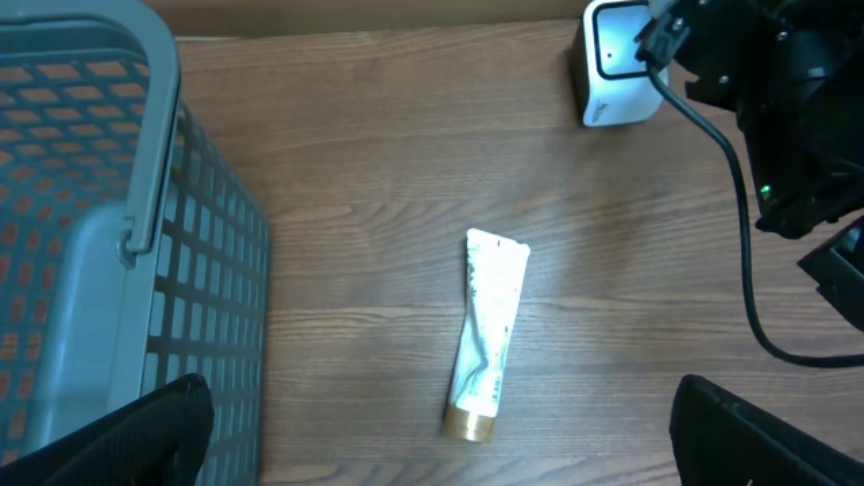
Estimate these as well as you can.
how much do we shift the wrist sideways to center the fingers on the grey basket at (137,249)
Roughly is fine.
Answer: 15 cm to the left
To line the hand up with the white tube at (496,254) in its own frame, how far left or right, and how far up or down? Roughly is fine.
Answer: 7 cm to the right, then 14 cm down
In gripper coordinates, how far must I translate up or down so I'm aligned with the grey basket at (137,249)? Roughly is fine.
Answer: 3 cm down
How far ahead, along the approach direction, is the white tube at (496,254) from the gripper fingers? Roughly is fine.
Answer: 35 cm
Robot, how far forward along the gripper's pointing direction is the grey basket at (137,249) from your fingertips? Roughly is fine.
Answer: 13 cm
